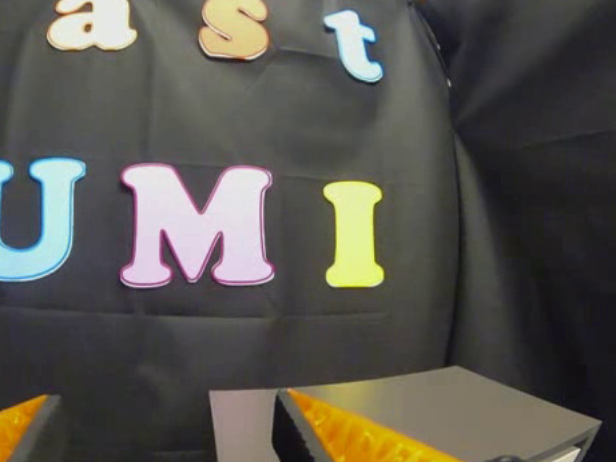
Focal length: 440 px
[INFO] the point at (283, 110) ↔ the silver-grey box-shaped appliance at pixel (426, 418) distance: 0.914 meters
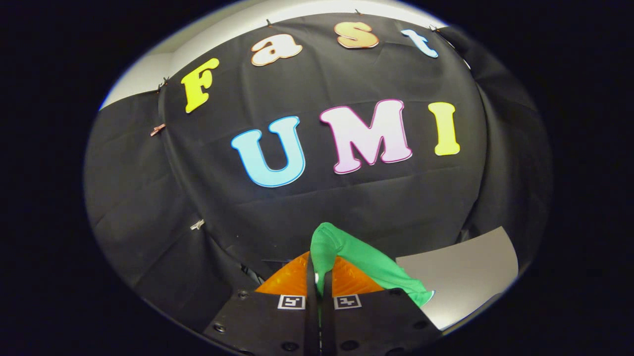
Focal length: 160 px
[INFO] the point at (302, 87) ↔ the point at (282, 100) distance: 0.104 meters
